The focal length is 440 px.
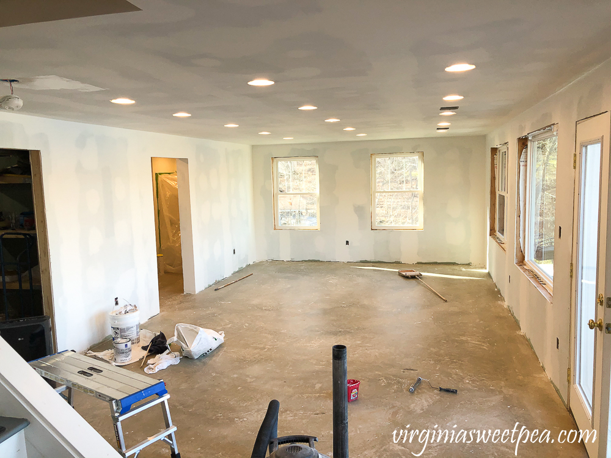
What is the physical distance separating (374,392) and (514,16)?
9.40 ft

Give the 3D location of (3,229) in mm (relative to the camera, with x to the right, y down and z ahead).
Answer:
(-3146, 10, 4590)

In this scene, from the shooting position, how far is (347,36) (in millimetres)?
1914

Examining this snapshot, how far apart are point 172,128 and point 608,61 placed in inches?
177

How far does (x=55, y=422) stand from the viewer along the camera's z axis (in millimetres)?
1383

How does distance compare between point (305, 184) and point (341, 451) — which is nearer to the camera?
point (341, 451)

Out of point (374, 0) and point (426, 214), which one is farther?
point (426, 214)

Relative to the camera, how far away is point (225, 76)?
2652 mm

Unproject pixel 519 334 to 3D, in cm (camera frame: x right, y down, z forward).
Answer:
(229, 113, 472)

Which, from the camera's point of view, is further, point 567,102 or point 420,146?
point 420,146

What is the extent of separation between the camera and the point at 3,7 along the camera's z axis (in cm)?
160

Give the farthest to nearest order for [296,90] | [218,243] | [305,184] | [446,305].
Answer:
[305,184] → [218,243] → [446,305] → [296,90]

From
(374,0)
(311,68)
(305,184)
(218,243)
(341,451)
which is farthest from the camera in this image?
(305,184)

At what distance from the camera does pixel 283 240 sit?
30.2 feet

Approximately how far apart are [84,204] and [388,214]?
18.6 ft

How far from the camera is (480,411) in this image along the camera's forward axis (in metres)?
3.22

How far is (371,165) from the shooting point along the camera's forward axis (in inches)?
340

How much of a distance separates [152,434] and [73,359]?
0.76 m

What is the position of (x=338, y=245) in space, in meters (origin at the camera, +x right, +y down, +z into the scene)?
(0.68, 0.34, 8.97)

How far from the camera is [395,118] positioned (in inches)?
203

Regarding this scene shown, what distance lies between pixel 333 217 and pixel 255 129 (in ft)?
11.2

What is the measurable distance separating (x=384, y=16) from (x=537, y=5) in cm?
54

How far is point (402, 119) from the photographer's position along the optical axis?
17.1 feet
